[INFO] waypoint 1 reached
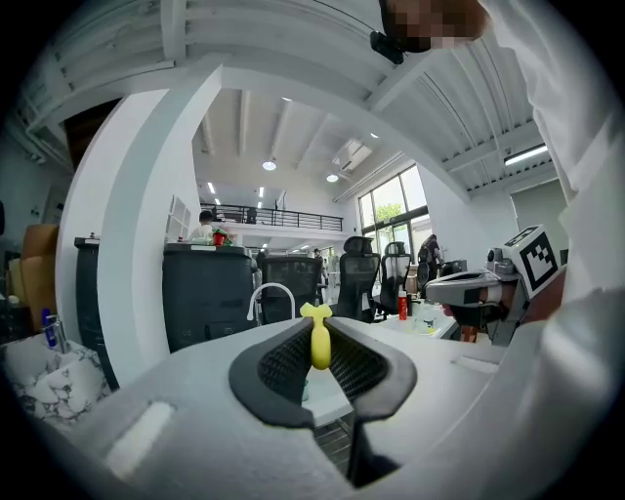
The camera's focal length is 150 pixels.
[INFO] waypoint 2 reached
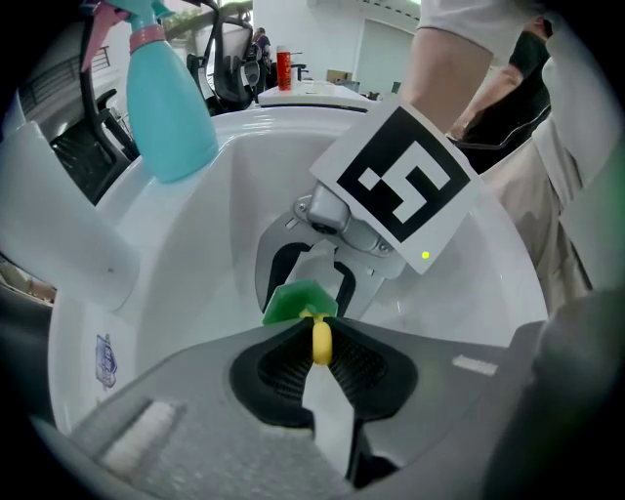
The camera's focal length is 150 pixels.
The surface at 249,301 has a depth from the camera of 0.2 m.
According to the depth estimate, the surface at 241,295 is 0.2 m from the camera.
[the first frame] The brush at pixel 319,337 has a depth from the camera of 0.1 m.
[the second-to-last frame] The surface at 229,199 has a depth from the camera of 5.2 m.
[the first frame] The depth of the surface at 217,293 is 0.7 m.
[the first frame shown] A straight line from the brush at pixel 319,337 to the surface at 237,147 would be 6.3 m long.
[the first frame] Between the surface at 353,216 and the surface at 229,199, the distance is 5.3 m.
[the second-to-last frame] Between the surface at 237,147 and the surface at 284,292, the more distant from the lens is the surface at 237,147.
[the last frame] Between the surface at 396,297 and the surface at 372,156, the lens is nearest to the surface at 372,156.
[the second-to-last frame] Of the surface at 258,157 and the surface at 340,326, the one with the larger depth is the surface at 258,157.
